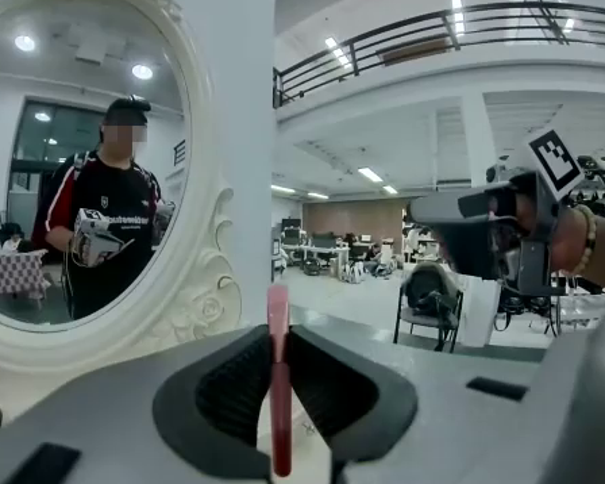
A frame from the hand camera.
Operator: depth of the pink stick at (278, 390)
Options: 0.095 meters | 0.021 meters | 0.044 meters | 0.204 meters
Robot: 0.095 meters
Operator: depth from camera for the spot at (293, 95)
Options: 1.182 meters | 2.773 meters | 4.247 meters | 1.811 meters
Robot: 2.773 meters
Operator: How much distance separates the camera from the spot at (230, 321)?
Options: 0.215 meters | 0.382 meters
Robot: 0.382 meters
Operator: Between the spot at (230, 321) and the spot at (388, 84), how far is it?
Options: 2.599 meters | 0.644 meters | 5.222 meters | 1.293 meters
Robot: 2.599 meters
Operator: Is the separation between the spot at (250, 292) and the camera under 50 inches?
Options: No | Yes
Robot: Yes
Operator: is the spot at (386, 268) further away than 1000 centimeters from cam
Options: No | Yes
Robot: No
